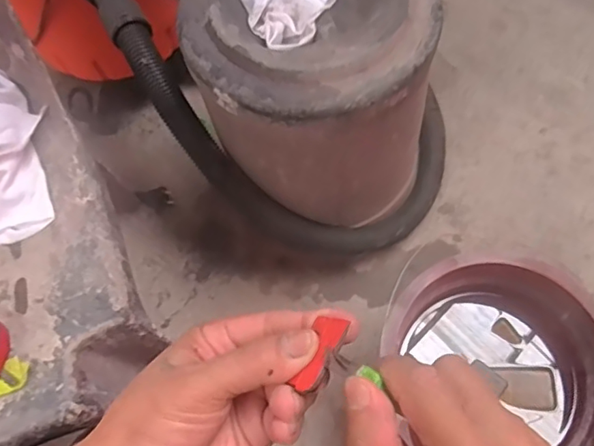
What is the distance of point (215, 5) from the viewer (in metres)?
0.602

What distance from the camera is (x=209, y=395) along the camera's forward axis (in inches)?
9.71

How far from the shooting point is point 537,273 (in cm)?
62.5

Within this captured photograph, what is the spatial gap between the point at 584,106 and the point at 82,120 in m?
0.891

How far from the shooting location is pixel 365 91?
0.555m

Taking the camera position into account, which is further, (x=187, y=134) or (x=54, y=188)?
(x=187, y=134)

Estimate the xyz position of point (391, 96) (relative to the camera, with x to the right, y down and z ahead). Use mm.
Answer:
(102, -135, 571)

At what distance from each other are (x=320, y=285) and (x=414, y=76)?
39.0 centimetres

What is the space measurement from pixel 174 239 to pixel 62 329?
1.549 feet

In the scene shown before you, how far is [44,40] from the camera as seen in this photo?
2.768ft

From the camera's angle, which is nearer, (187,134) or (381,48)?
(381,48)

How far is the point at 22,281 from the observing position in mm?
488

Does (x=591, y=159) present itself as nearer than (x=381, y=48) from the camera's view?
No

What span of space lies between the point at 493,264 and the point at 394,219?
219 millimetres

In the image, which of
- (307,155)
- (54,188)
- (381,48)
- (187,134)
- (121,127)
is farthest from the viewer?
(121,127)

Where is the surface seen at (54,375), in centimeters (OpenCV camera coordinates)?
(-18.7, 11.9, 43.0)

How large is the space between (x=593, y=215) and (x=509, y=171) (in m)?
0.157

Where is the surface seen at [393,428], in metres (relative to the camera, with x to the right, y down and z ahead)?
(0.042, 0.089, 0.225)

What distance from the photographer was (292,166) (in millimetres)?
658

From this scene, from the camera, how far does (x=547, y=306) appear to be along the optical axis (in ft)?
2.116

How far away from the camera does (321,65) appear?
562 mm

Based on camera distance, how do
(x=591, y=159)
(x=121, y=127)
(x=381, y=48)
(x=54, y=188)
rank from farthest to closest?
(x=121, y=127)
(x=591, y=159)
(x=381, y=48)
(x=54, y=188)

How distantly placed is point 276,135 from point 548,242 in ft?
1.688
